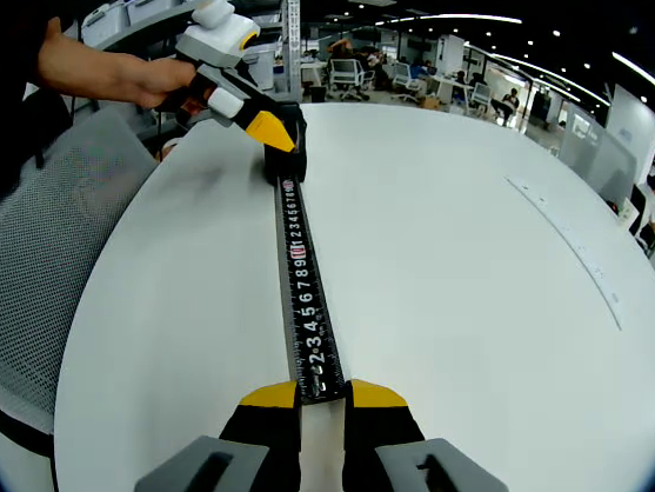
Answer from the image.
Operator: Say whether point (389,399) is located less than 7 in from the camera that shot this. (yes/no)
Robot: Yes
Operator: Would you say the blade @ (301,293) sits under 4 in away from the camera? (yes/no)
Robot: No
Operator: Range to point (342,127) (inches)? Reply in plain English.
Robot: In camera coordinates, point (342,127) has a depth of 16.7 in.
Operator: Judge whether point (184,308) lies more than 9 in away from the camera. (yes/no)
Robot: No
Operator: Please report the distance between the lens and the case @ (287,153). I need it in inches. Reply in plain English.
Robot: The case @ (287,153) lies at roughly 9.8 in from the camera.
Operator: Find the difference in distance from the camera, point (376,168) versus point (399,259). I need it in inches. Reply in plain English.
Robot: How much farther point (376,168) is than point (399,259) from the camera: 4.0 in.
